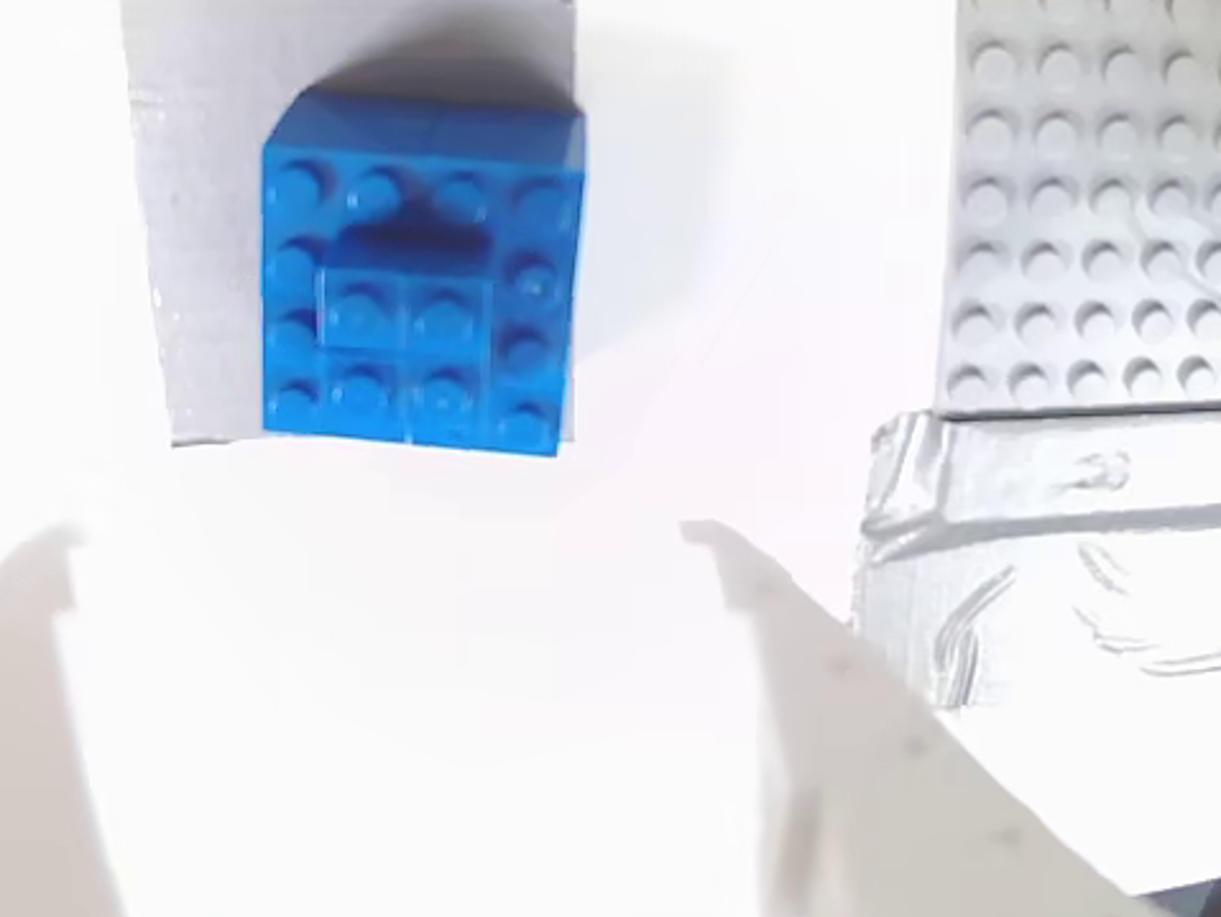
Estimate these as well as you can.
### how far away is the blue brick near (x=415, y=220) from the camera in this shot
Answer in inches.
It's roughly 5.5 in from the lens.

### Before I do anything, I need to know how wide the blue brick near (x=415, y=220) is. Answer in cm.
Something like 3.2 cm.

